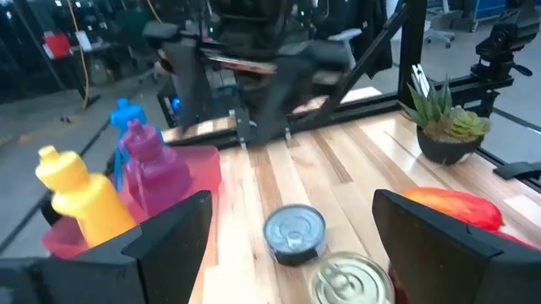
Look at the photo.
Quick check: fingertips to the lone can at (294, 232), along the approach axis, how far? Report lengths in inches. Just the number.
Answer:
8.4
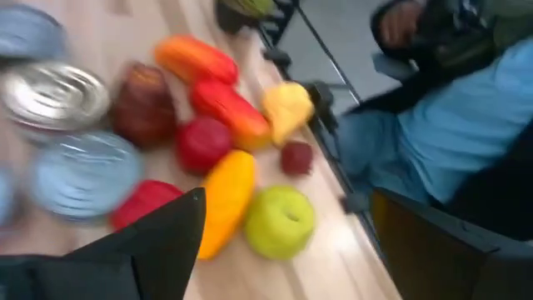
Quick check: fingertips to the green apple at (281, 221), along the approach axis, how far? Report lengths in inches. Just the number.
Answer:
4.8
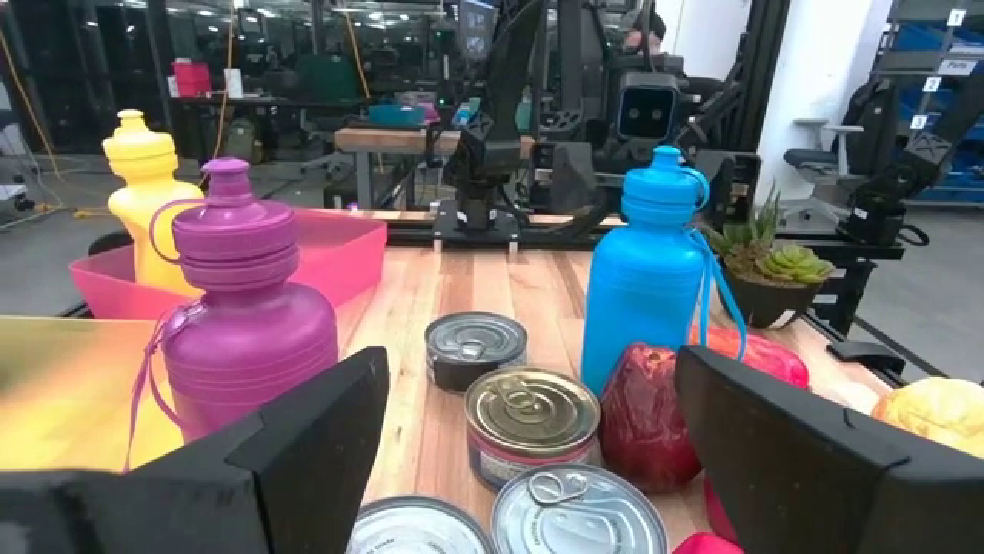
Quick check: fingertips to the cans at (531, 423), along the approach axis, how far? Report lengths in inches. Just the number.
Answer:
6.2
